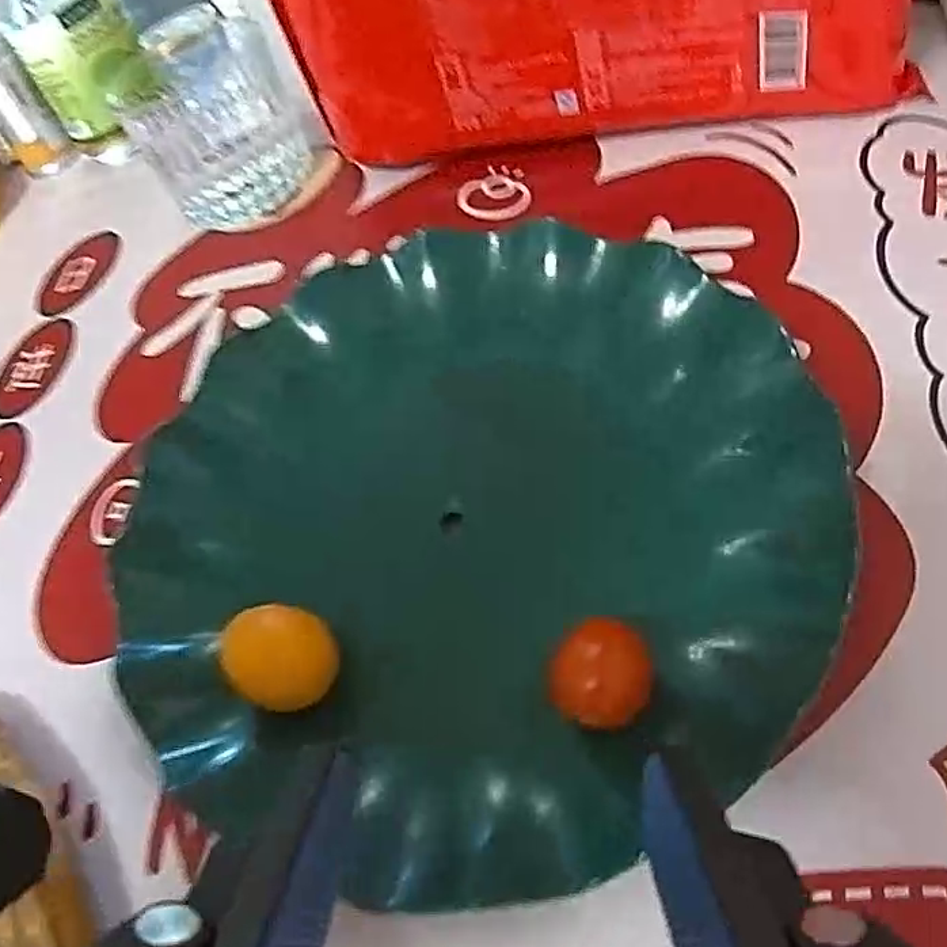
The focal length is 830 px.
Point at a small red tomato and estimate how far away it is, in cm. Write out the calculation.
Location: (601, 666)
Edges: (600, 617), (600, 729)
Size in pixels = 729 - 617 = 112 px
Real size ≈ 3.0 cm
Distance = focal length · real size / size in pixels = 830 · 3.0 / 112 = 22.2 cm
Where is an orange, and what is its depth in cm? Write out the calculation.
Location: (277, 654)
Edges: (279, 604), (279, 711)
Size in pixels = 711 - 604 = 107 px
Real size ≈ 3.2 cm
Distance = focal length · real size / size in pixels = 830 · 3.2 / 107 = 24.8 cm
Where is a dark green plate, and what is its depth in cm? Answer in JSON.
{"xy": [474, 445], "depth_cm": 28.0}
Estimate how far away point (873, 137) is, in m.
0.327
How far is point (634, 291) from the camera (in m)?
0.280
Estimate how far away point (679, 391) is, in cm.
26.6
